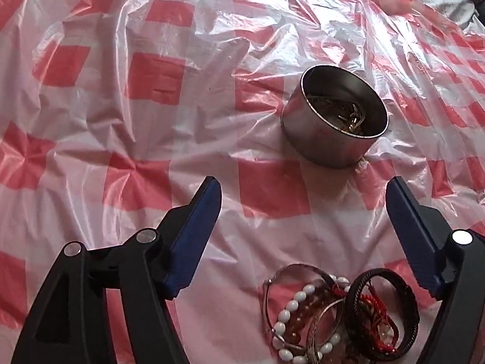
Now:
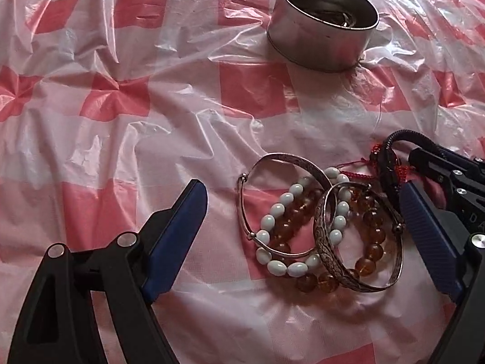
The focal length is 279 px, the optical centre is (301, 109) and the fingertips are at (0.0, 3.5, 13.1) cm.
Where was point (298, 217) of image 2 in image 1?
[308, 311]
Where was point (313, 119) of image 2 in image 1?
[322, 220]
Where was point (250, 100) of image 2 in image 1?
[267, 200]
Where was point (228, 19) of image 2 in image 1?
[245, 104]
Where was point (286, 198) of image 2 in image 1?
[300, 296]
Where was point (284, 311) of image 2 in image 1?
out of view
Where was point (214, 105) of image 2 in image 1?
[234, 204]
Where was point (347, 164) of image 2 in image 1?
[352, 267]
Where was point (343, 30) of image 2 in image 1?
[356, 139]
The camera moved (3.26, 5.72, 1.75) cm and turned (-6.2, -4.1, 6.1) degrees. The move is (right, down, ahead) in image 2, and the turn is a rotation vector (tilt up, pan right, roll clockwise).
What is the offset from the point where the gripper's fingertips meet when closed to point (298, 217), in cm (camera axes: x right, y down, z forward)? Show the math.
Match in image 1: (308, 311)
Lens distortion: too large to triangulate
Estimated depth ≈ 15.0 cm
Right of the camera ≈ -0.2 cm
Down from the camera ≈ 6.1 cm
From the fingertips = (right, down, depth) - fingertips = (-0.2, 6.1, 15.0) - (0.0, 3.5, 13.1) = (-0.2, 2.6, 1.9) cm
Would closing now pinch that exact spot? no
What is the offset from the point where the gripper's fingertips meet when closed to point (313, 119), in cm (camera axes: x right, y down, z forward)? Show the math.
Match in image 1: (322, 220)
Lens distortion: too large to triangulate
Estimated depth ≈ 20.5 cm
Right of the camera = (x - centre x) × depth / focal length = (313 - 301) × 20.5 / 279 = 0.9 cm
Down from the camera = (y - centre y) × depth / focal length = (119 - 109) × 20.5 / 279 = 0.7 cm
From the fingertips = (right, down, depth) - fingertips = (0.9, 0.7, 20.5) - (0.0, 3.5, 13.1) = (0.9, -2.8, 7.4) cm
Would closing now pinch that exact spot? no
